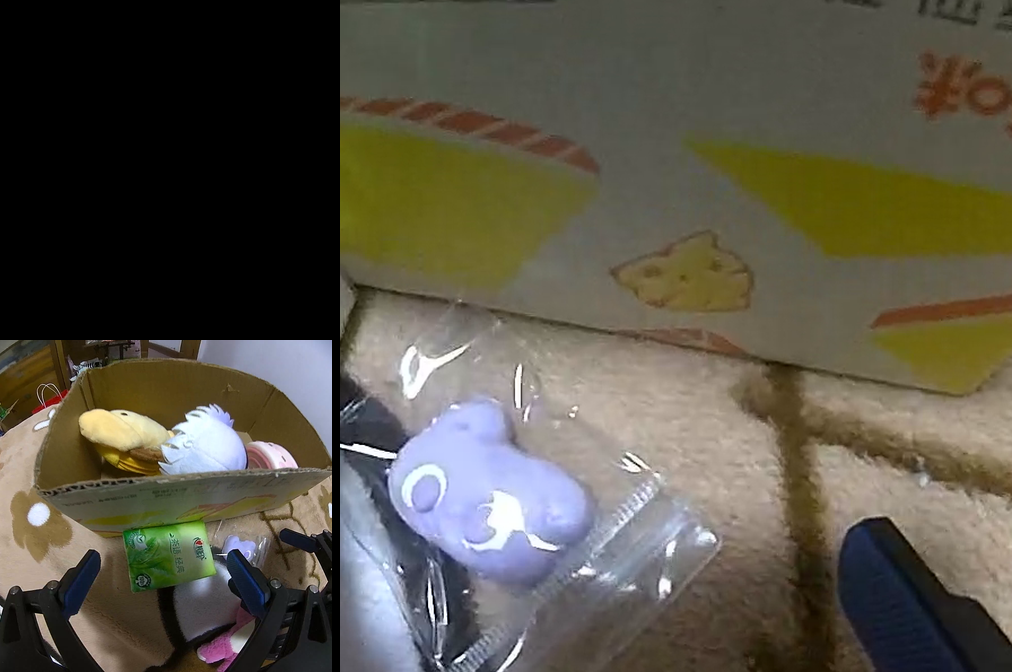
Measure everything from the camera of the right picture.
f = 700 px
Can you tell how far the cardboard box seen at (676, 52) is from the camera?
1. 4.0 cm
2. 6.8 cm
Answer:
2. 6.8 cm
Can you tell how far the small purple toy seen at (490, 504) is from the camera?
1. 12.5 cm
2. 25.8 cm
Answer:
1. 12.5 cm
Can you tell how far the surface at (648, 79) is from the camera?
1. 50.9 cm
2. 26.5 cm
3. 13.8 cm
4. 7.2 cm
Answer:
4. 7.2 cm
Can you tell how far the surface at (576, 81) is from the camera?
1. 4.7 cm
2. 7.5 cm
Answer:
2. 7.5 cm
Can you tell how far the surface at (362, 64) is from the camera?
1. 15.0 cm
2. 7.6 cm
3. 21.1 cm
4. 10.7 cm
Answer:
2. 7.6 cm
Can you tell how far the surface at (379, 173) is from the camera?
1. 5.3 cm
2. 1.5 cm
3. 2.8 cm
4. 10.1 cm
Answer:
4. 10.1 cm
